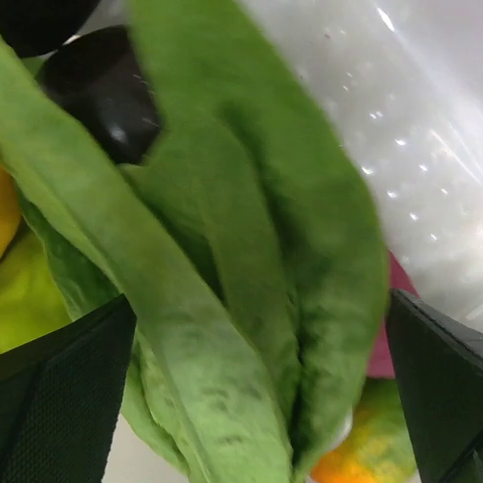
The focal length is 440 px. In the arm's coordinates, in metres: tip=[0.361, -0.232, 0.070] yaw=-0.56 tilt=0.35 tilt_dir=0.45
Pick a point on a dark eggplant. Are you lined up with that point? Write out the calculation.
Dark eggplant: at (91, 79)
Where the gripper would land: (262, 298)
Error right in the picture ≈ -0.046 m
Error up in the picture ≈ 0.069 m
Picture right, in the arm's axes = (cos(yaw), sin(yaw)) = (cos(-0.56), sin(-0.56)) = (0.847, -0.531)
Picture up, in the arm's axes = (-sin(yaw), cos(yaw)) = (0.531, 0.847)
Move = error right × picture right + error up × picture up = -0.046 × (0.847, -0.531) + 0.069 × (0.531, 0.847) = (-0.002, 0.083) m
Target = tip + move = (0.361, -0.232) + (-0.002, 0.083) = (0.359, -0.149) m
Distance to move = √((-0.002)² + 0.083²) = 0.083 m
Lined up (within 0.02 m)? 0.083 ≥ 0.02, so no
